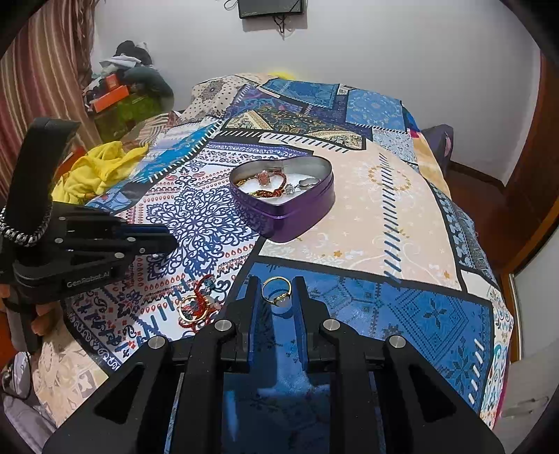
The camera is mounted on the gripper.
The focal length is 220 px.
Report the point-to-point distance between the surface at <307, 318> and the surface at <132, 95>. In m, please. Digits only.

1.804

Camera distance of the surface at <367, 279>? In m, please. Digits only.

0.132

Could you estimate how far the surface at <198, 230> is from the camera? In m, please. Digits only.

0.198

The surface at <290, 227> is how far from the camera? In m, please. Digits only.

0.165

The surface at <284, 95> is how far from the camera? In m, please. Digits only.

0.633

In the actual world, the surface at <198, 230> is how far from the surface at <191, 174>? In m, please. Digits only.

0.117

Let me know the depth of the surface at <191, 174>. In m, please. Digits only.

0.276

